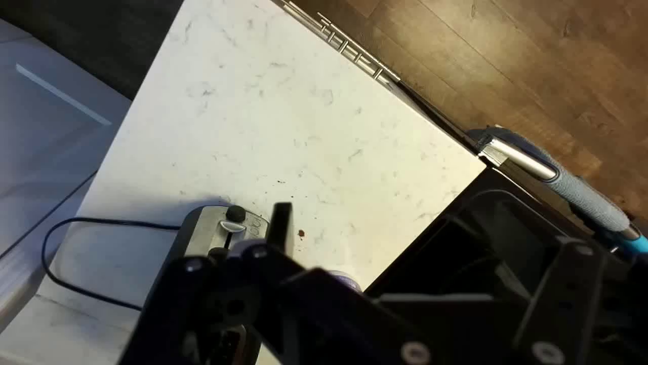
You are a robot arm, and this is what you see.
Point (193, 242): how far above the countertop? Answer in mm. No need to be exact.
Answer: 89 millimetres.
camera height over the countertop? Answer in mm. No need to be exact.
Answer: 515 millimetres.
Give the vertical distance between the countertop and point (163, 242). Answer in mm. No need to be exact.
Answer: 0 millimetres.
